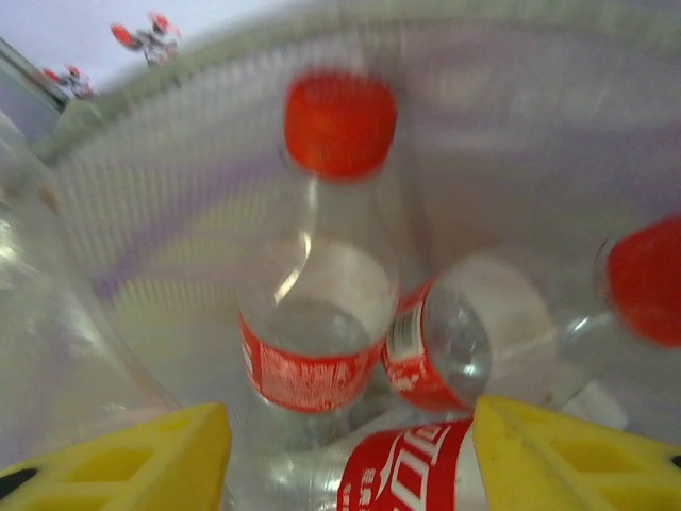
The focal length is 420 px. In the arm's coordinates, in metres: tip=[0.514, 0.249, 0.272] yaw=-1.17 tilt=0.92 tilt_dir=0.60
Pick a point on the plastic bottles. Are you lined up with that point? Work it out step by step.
Plastic bottles: pixel (319, 309)
Spot straight below the gripper: (396, 433)
Error right in the image ~ -0.018 m
Error up in the image ~ 0.038 m
Image right, in the arm's axes = (cos(yaw), sin(yaw)) = (cos(-1.17), sin(-1.17)) = (0.390, -0.921)
Image up, in the arm's axes = (-sin(yaw), cos(yaw)) = (0.921, 0.390)
Move = error right * image right + error up * image up = -0.018 * (0.390, -0.921) + 0.038 * (0.921, 0.390) = (0.028, 0.031) m
New position = tip + move = (0.514, 0.249) + (0.028, 0.031) = (0.542, 0.280) m
Distance to move = sqrt(0.028**2 + 0.031**2) = 0.042 m
Lined up (within 0.02 m)? 0.042 >= 0.02, so no
